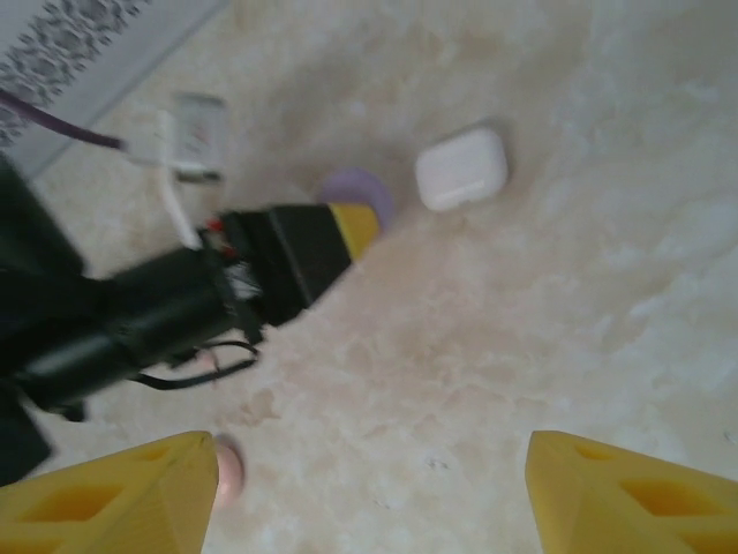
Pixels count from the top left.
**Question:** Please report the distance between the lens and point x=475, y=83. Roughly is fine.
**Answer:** Roughly 0.31 m

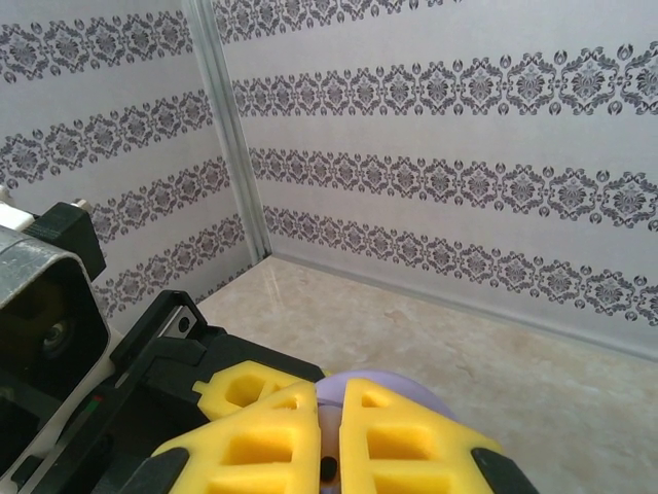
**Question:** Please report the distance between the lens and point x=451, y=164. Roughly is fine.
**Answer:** Roughly 0.59 m

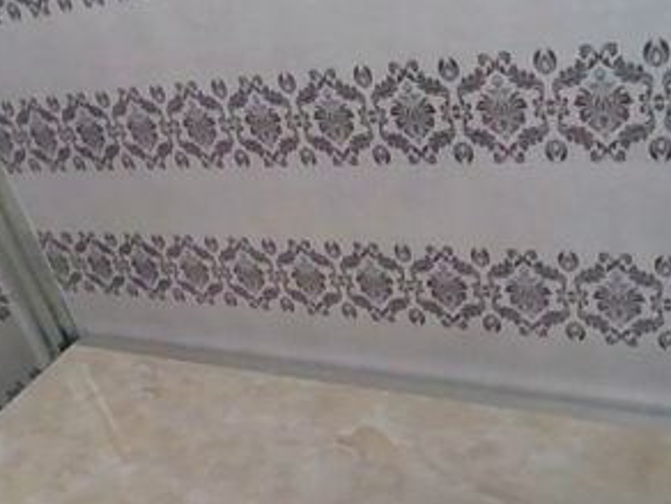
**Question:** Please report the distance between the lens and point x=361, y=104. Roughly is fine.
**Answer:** Roughly 0.62 m

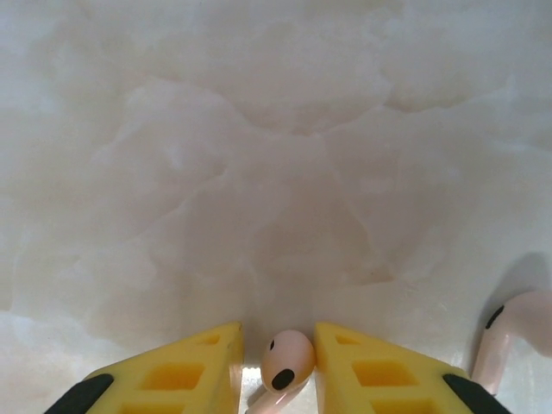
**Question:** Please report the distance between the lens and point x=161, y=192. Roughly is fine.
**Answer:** Roughly 0.09 m

